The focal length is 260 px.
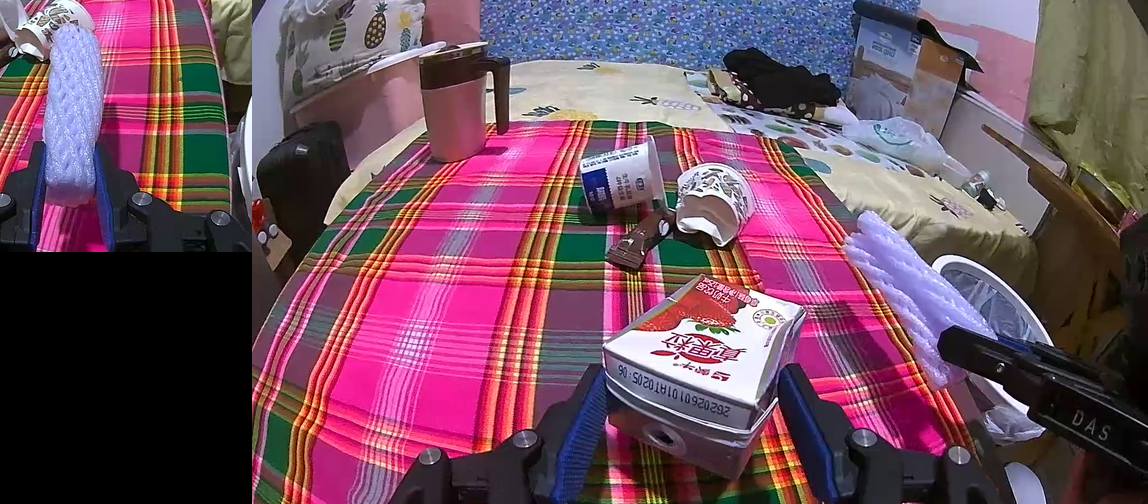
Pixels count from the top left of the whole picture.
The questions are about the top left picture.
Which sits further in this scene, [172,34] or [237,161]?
[172,34]

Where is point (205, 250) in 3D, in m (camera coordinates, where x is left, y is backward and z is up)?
(-0.026, -0.071, -0.038)

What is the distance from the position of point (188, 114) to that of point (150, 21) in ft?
0.468

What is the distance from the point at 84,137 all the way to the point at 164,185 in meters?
0.080

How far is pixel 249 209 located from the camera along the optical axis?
0.155 metres

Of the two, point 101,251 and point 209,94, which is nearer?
point 101,251

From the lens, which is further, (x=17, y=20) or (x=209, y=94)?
(x=17, y=20)

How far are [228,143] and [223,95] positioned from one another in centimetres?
4.9

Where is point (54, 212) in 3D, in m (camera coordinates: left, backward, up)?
(0.045, -0.165, -0.060)

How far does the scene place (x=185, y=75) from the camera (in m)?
0.229

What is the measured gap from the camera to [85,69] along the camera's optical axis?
0.143 metres

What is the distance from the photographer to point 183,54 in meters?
0.246

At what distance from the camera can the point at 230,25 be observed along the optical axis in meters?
0.480

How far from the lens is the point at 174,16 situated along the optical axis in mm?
289

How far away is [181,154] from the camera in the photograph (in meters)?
0.184

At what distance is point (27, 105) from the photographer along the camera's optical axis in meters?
0.230

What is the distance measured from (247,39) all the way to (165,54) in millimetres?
346

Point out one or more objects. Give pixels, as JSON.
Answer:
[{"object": "white foam net sleeve", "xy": [72, 110]}]
